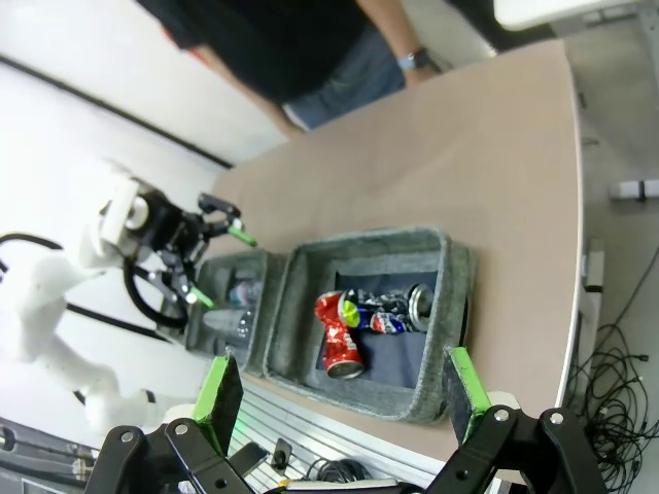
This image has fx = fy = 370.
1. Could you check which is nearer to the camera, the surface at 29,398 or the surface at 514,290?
The surface at 514,290.
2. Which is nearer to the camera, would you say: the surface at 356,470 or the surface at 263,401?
The surface at 356,470.
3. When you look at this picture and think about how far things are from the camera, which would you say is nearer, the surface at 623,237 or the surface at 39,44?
The surface at 623,237.
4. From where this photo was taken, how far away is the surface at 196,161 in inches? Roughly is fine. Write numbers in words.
Sixty-nine inches.
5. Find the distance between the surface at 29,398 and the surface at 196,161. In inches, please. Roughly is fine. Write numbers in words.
Fifty-seven inches.
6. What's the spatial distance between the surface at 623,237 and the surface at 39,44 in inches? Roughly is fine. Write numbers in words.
Ninety-four inches.
